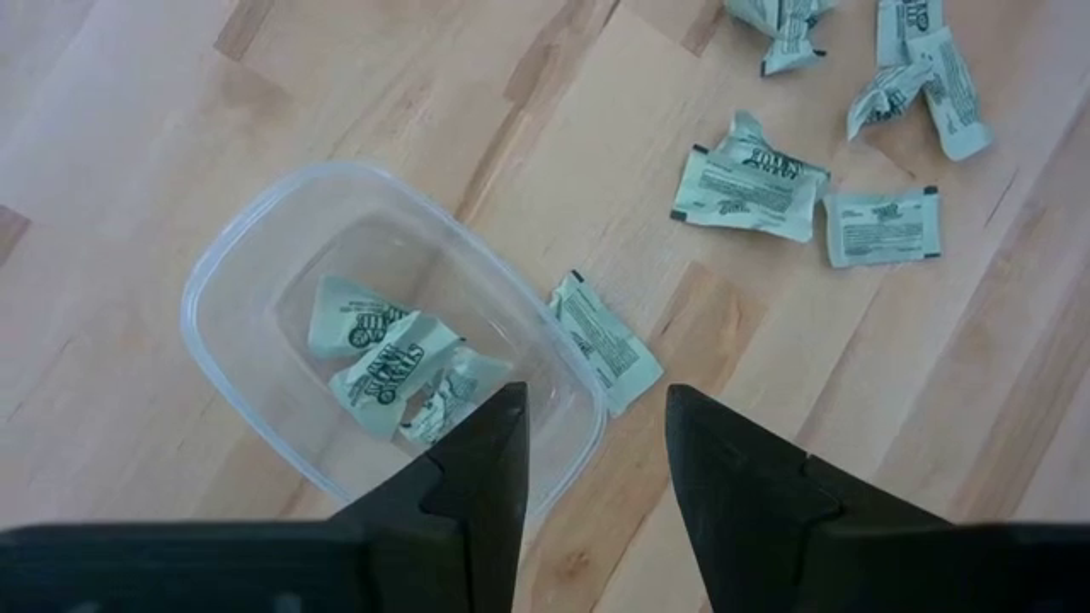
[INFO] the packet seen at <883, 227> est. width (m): 0.03
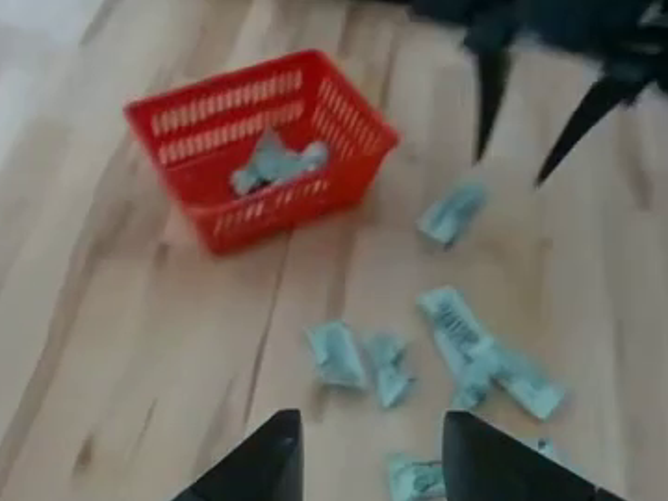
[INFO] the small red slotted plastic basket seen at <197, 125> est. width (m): 0.16
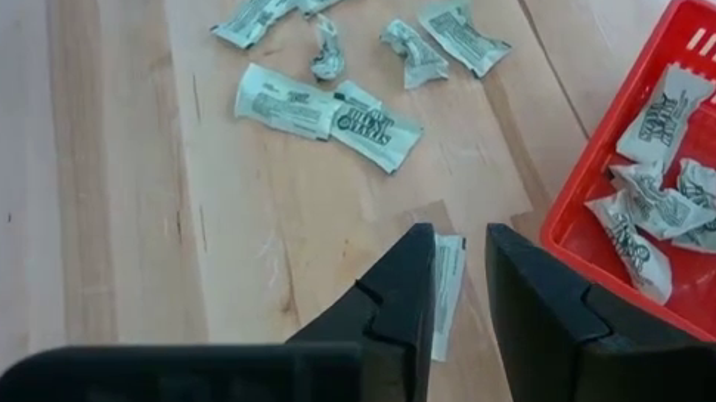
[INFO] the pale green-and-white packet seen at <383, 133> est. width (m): 0.03
